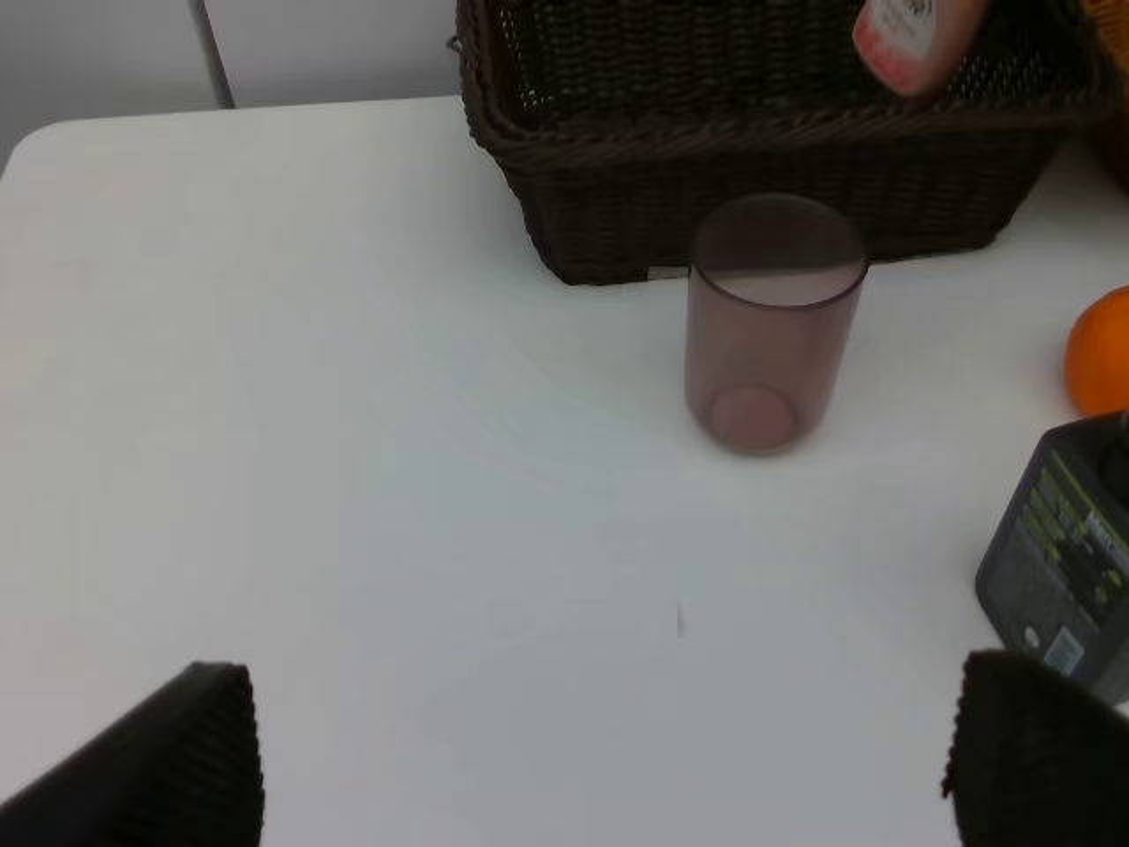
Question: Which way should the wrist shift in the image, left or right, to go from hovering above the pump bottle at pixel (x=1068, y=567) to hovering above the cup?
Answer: left

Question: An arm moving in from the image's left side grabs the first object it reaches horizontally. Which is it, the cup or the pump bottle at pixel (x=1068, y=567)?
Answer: the cup

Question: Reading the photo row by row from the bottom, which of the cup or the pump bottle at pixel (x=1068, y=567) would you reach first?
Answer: the pump bottle

